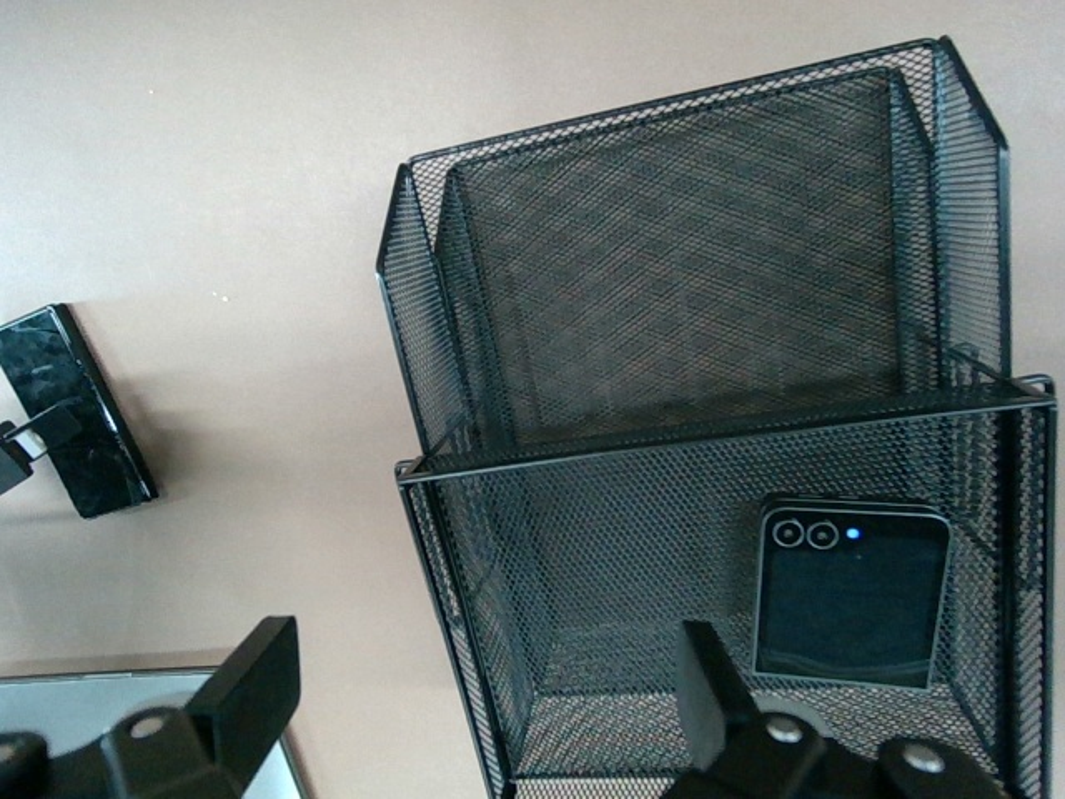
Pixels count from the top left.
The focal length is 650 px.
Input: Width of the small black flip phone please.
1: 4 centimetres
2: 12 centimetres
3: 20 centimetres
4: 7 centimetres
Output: 4
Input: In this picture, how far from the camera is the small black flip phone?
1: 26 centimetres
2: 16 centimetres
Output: 1
